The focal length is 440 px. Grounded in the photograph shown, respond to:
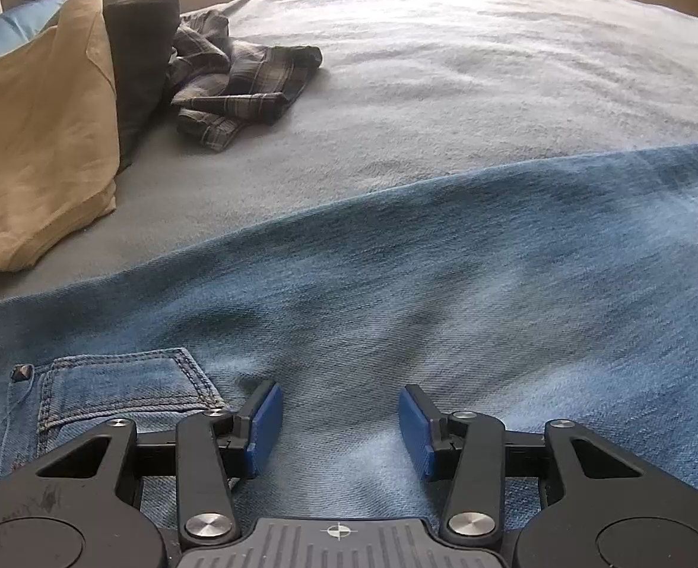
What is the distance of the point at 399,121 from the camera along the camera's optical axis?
0.291 meters

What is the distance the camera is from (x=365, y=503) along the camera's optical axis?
130mm

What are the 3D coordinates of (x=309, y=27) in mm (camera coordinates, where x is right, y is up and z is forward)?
(-46, 310, 473)

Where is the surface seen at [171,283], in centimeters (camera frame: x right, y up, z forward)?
(-8.3, 0.1, 19.7)

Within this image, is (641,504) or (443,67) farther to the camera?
(443,67)

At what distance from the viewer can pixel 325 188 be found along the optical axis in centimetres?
25.1

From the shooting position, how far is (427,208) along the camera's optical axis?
207mm

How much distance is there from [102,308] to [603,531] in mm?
210

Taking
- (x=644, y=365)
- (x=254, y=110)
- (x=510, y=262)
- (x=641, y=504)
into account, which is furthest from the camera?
(x=254, y=110)

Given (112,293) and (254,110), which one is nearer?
(112,293)

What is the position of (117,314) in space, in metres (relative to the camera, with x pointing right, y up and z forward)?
(-0.109, -0.014, 0.188)

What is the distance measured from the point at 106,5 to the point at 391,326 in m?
0.415

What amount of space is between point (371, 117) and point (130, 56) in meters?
0.222

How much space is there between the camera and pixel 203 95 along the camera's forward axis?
336mm

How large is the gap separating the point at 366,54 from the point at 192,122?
180 mm

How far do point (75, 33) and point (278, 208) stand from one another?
26.7 centimetres

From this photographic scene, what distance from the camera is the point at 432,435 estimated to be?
10.0 centimetres

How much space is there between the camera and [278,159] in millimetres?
279

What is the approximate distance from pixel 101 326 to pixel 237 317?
0.070m

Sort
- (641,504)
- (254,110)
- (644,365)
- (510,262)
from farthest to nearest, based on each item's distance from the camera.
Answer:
(254,110) → (510,262) → (644,365) → (641,504)

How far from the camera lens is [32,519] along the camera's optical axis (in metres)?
0.050

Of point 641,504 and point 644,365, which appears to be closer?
point 641,504

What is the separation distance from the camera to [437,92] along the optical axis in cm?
31.8
